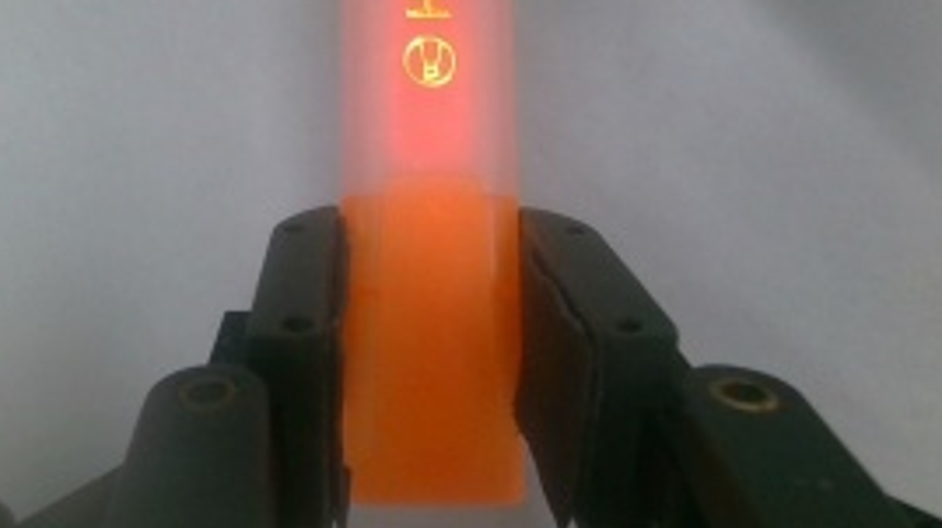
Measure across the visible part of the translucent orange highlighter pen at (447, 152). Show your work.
True size: about 1.9 cm
Edge pixels: (344, 155), (512, 151)
Size in the image = sqrt((512 - 344)^2 + (155 - 151)^2) = 168 px
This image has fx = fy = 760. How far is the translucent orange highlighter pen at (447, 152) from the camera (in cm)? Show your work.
Depth = focal length * true size / size in the image = 760 * 1.9 / 168 = 8.6 cm
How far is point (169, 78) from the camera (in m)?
0.153
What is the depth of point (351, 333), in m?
0.083
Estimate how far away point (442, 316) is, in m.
0.082
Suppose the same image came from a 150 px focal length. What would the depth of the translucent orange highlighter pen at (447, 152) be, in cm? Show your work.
Depth = focal length * true size / size in the image = 150 * 1.9 / 168 = 1.7 cm
